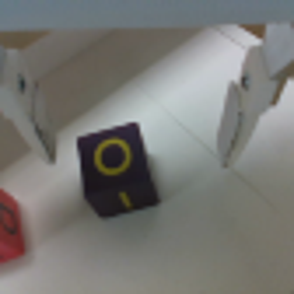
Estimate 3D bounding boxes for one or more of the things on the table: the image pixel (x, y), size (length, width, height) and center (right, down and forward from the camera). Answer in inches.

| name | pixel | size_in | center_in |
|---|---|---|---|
| dark purple cube | [113, 162] | [1.4, 1.4, 1.4] | [-0.6, 0.6, 8.0] |

